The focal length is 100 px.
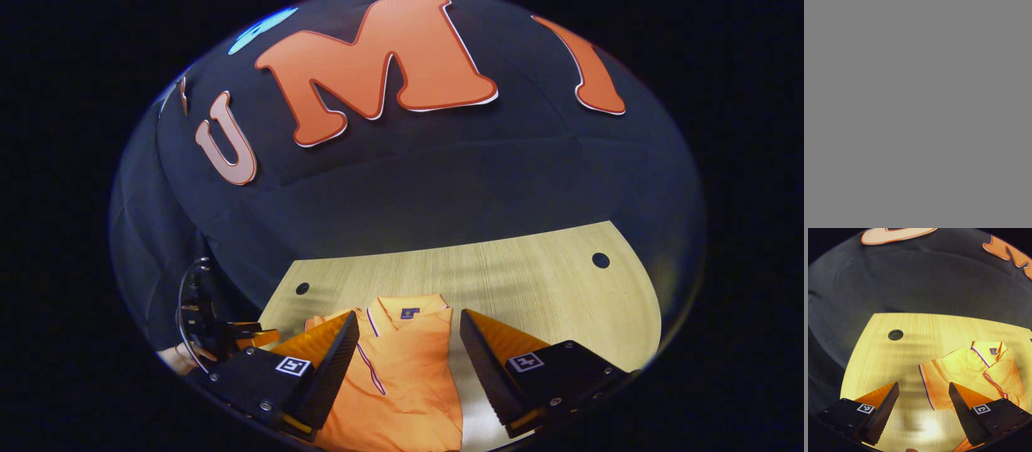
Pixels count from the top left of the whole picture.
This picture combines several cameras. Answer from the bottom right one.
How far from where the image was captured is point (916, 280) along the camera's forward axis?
31.3 cm

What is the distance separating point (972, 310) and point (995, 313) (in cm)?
14.6

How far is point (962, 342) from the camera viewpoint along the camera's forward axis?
33.7 centimetres

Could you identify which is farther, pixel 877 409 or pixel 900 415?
pixel 900 415

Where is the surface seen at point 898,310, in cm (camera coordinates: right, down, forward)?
(-9.8, -15.4, 43.5)

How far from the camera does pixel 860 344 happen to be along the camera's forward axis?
0.329m

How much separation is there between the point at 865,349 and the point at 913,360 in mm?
181

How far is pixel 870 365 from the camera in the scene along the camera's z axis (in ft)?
0.897

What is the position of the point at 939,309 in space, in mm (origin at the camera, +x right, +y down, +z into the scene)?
(89, -160, 427)

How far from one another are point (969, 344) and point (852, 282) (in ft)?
1.786

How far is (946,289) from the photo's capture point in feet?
1.110

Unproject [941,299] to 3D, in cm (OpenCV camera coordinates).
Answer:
(8.9, -19.6, 38.0)

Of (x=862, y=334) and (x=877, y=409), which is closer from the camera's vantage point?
(x=877, y=409)

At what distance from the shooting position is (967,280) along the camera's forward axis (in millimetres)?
298

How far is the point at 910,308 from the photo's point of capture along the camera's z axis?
431 mm

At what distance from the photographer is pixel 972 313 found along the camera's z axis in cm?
42.6

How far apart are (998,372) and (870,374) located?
1.318 ft

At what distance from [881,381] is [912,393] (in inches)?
3.70

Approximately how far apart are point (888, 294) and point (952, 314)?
31.5 cm

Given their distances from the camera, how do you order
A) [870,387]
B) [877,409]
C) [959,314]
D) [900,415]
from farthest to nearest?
1. [959,314]
2. [870,387]
3. [900,415]
4. [877,409]

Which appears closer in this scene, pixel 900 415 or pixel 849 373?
pixel 900 415

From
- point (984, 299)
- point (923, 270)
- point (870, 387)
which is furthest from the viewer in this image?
point (984, 299)

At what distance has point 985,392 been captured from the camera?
7.85 inches
